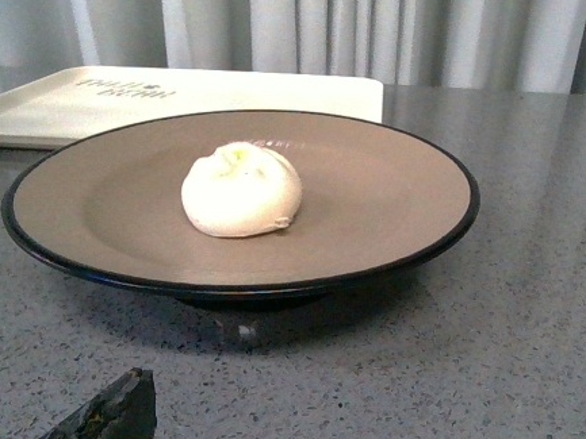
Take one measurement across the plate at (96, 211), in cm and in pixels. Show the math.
Real span ≈ 20.4 cm
Edge pixels: (3, 205), (478, 205)
Apparent span = 478 − 3 = 475 px
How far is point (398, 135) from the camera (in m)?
0.326
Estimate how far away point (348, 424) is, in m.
0.192
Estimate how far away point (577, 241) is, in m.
0.321
